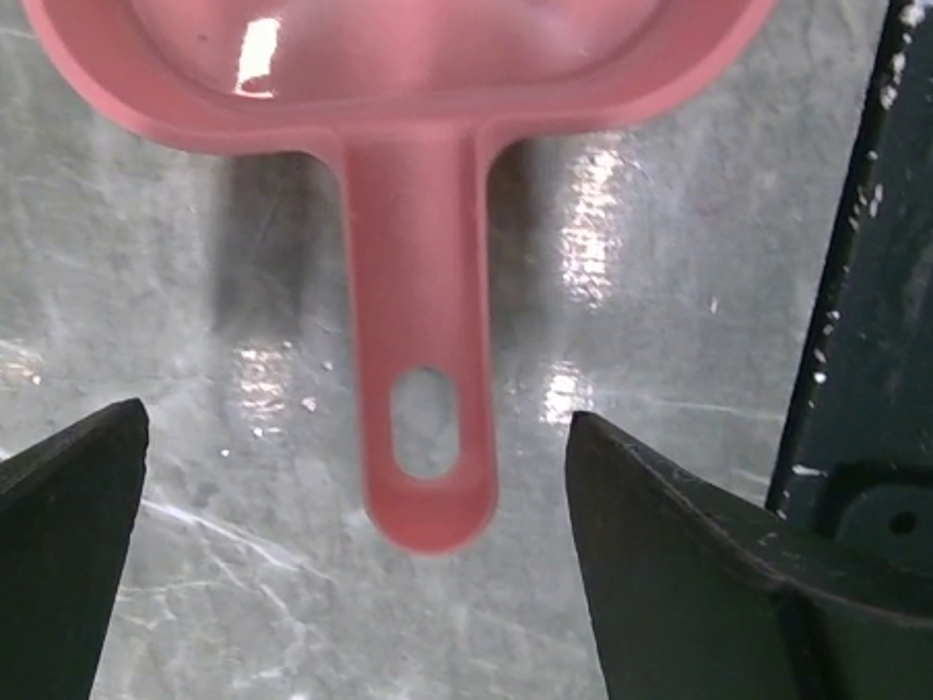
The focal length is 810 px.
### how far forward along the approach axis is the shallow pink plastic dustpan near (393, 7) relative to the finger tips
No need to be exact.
0.08 meters

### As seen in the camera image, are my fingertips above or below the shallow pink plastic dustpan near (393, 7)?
below

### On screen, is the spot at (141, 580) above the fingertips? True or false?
false

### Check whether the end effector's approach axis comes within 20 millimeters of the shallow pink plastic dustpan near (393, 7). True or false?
false

